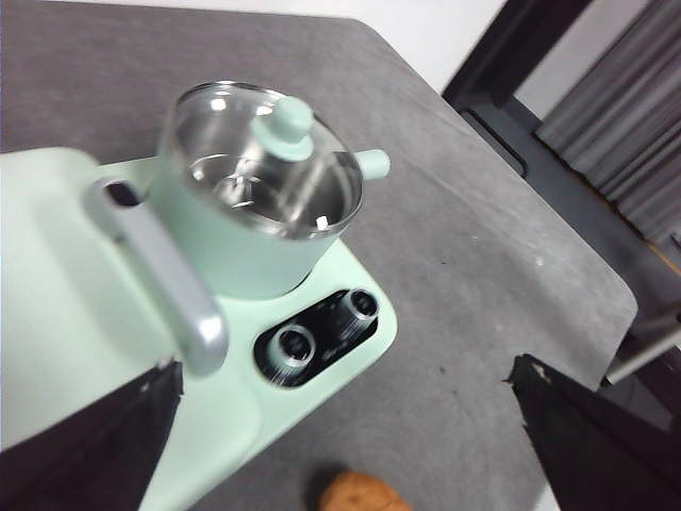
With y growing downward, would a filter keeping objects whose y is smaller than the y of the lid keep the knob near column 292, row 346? no
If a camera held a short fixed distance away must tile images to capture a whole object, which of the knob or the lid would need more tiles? the lid
